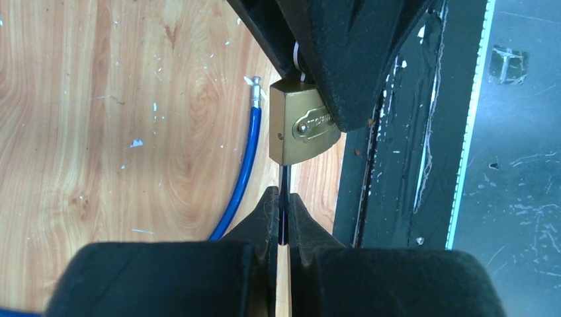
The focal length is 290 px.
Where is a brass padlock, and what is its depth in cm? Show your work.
Pixel: (304, 133)
Opposite edges: (270, 133), (324, 104)
Apparent span = √((324 - 270)² + (133 - 104)²) = 61 px
Actual span ≈ 1.9 cm
Depth = focal length · actual span / apparent span = 290 · 1.9 / 61 = 9.0 cm
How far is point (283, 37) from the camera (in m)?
0.083
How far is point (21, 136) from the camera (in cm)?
27.4
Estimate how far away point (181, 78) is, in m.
0.295
